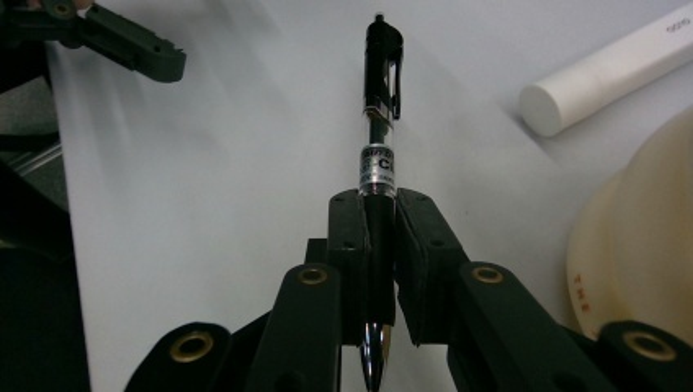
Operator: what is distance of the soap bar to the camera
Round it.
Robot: This photo doesn't show any soap bar.
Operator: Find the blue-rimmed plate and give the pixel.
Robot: I don't see the blue-rimmed plate anywhere in the frame.
